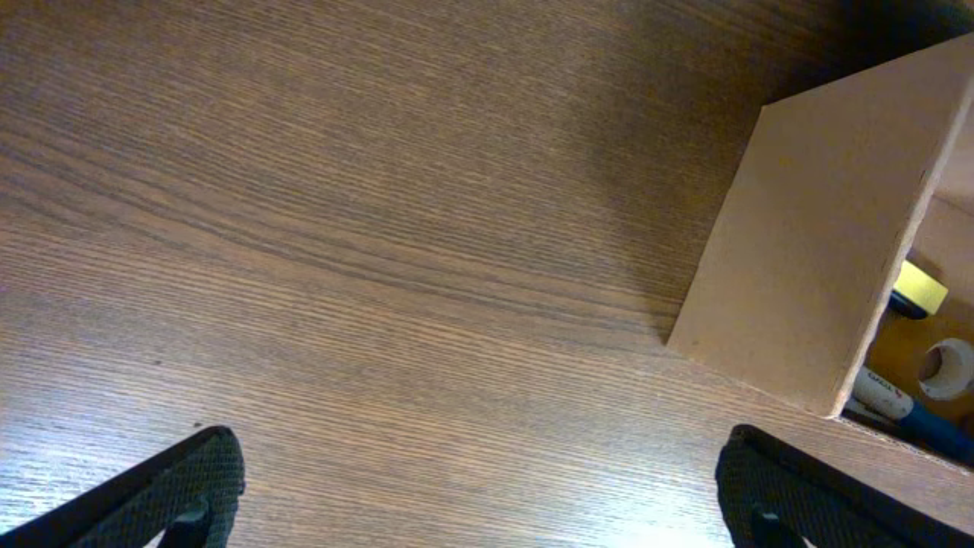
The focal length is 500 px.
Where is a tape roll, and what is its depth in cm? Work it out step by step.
Pixel: (945, 387)
Opposite edges: (946, 340), (946, 399)
Span in pixels = 399 - 340 = 59 px
True span ≈ 3.2 cm
Depth = focal length * true span / span in pixels = 500 * 3.2 / 59 = 27.1 cm
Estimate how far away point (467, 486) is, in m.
0.24
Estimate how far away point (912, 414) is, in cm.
24.7
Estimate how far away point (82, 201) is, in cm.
21.0
